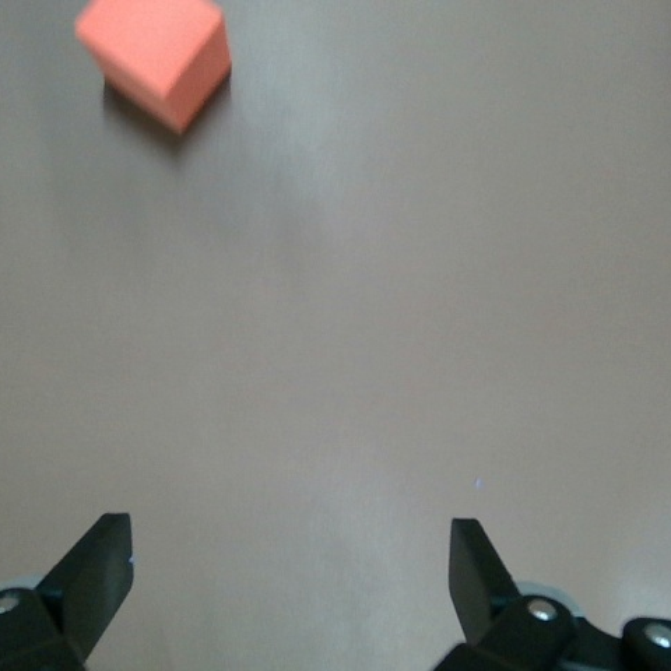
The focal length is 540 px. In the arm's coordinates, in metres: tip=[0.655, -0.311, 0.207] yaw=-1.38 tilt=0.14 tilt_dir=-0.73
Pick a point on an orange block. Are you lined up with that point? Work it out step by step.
Orange block: at (161, 49)
Going straight down, the gripper lands at: (278, 430)
Gap right in the picture ≈ -0.065 m
Gap up in the picture ≈ 0.231 m
Picture right, in the arm's axes = (cos(yaw), sin(yaw)) = (cos(-1.38), sin(-1.38)) = (0.190, -0.982)
Picture up, in the arm's axes = (-sin(yaw), cos(yaw)) = (0.982, 0.190)
Move = gap right · picture right + gap up · picture up = -0.065 · (0.190, -0.982) + 0.231 · (0.982, 0.190) = (0.214, 0.108) m
Goal = tip + move = (0.655, -0.311) + (0.214, 0.108) = (0.869, -0.203) m
Distance to move = √(0.214² + 0.108²) = 0.240 m
Lined up (within 0.02 m)? 0.240 ≥ 0.02, so no
